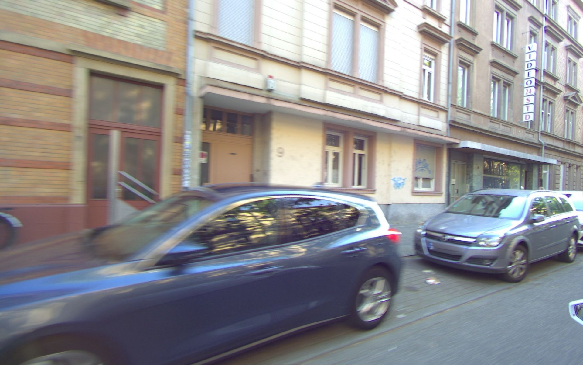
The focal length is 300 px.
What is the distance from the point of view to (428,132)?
11.5m

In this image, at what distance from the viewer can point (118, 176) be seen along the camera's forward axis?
21.8 ft

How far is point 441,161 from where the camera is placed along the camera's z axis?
514 inches

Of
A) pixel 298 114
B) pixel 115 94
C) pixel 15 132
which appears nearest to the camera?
pixel 15 132

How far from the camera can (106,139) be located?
653 cm

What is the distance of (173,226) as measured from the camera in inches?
139

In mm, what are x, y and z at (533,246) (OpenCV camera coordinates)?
(4266, 1046, 5306)

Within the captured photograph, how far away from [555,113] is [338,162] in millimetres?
19618

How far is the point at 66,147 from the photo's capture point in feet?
19.6

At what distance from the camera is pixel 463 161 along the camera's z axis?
1459 cm

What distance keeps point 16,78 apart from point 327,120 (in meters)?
7.50

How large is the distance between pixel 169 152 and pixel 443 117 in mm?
11485

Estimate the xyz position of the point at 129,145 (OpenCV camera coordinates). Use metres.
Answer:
(-3.71, -0.85, 6.75)

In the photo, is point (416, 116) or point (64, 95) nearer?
point (64, 95)

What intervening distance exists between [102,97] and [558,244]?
32.4 feet

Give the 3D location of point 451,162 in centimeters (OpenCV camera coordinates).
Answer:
(741, -101, 1406)

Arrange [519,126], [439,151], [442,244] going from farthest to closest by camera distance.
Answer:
1. [519,126]
2. [439,151]
3. [442,244]

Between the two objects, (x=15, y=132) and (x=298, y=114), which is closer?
(x=15, y=132)

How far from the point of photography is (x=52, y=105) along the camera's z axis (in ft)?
19.2

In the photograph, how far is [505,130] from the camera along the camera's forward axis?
1627 centimetres

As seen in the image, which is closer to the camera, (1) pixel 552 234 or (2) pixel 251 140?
(1) pixel 552 234

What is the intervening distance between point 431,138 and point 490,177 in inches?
271

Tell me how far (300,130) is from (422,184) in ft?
23.6
